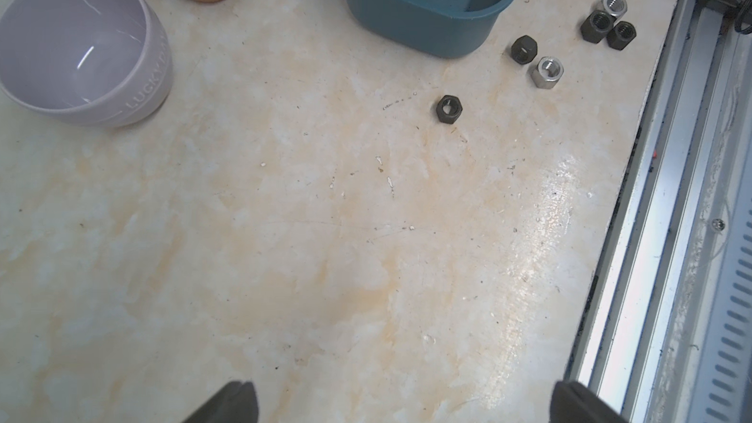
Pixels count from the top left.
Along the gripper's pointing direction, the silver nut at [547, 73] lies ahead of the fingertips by 26.2cm.
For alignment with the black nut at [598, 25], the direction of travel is right.
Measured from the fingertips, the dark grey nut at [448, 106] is 24.8cm away.
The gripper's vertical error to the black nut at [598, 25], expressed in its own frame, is 9.6cm up.
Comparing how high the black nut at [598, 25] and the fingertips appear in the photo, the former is higher.
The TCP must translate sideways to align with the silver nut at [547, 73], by 14.5cm to the right.
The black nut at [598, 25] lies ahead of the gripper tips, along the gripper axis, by 29.1cm.
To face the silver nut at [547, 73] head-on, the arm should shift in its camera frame up.
